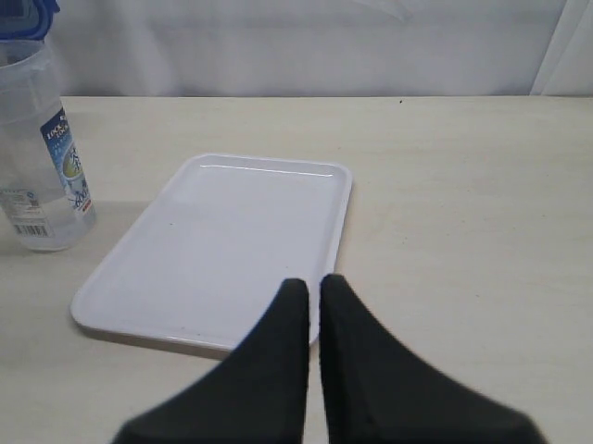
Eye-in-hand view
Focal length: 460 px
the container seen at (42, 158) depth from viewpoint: 15 inches
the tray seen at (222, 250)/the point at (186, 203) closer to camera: The tray seen at (222, 250)
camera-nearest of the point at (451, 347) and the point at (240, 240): The point at (451, 347)
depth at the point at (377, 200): 19 inches
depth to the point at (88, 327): 14 inches
